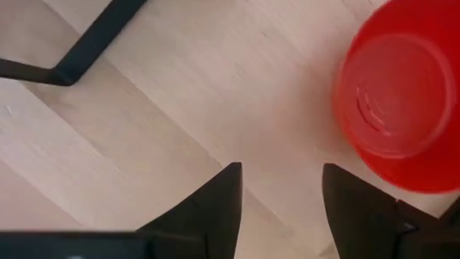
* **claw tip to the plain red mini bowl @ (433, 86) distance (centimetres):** 17.6
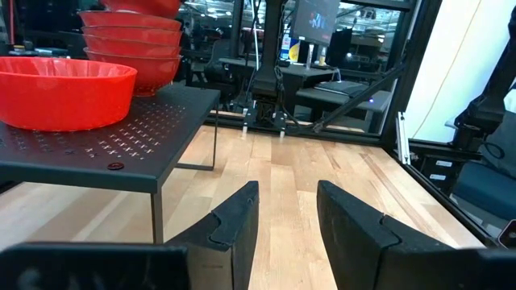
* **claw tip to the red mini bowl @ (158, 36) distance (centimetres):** 29.4
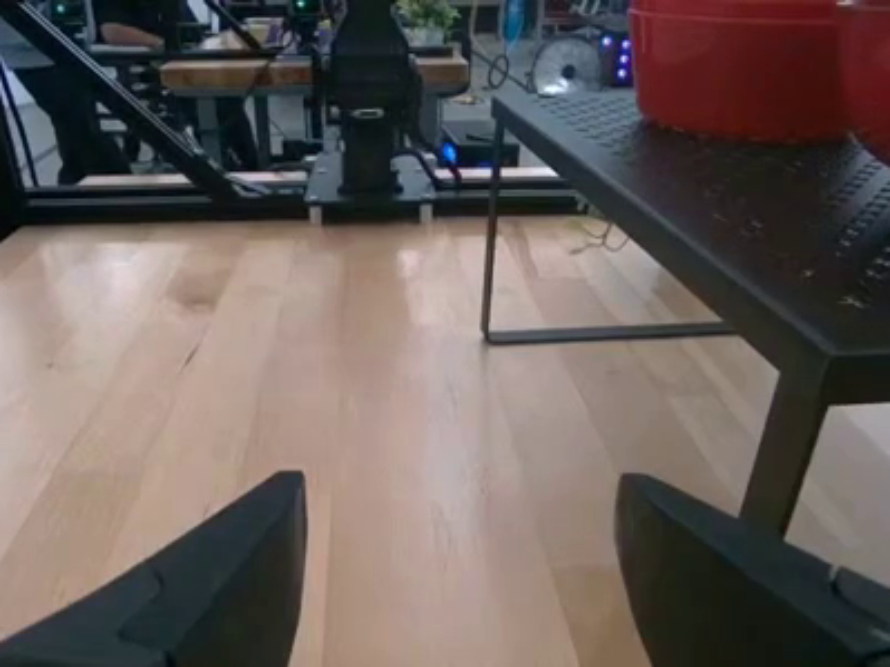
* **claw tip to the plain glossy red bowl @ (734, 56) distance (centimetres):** 27.7
